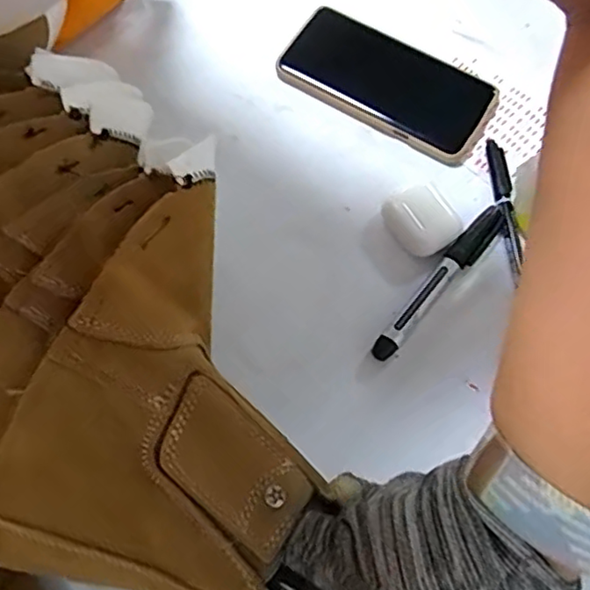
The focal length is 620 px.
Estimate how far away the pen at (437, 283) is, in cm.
41.9
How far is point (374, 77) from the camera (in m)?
0.470
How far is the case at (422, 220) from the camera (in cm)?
43.3
